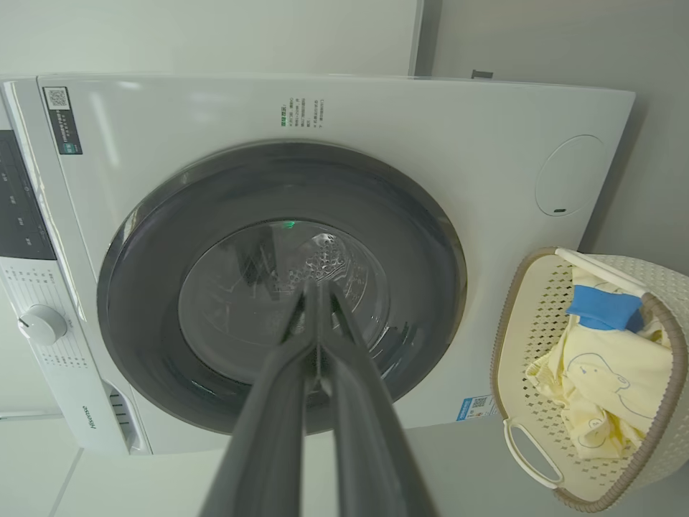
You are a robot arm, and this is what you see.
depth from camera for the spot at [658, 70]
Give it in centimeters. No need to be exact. about 44 cm
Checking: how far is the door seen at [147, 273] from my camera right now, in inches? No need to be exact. about 15 in
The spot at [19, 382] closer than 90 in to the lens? yes
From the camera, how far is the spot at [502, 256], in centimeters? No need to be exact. about 50 cm
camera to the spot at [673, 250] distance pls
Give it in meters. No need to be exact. about 0.43 m
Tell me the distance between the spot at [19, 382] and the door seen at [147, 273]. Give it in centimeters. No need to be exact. about 112 cm
